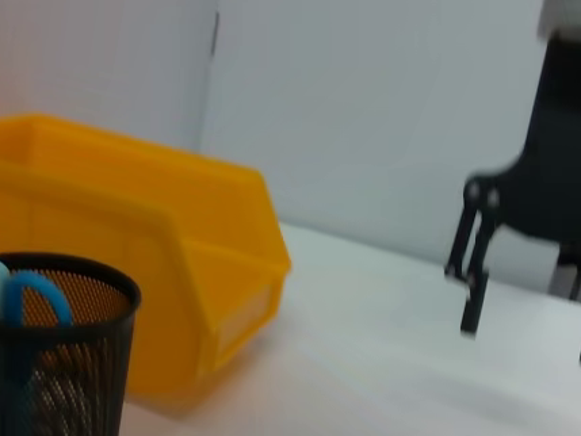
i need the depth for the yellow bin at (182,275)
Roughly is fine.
45 cm, roughly.
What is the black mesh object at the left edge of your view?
It is a mesh cup, like a pen holder, with something blue inside.
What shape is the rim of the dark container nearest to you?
Round
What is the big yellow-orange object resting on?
A white surface
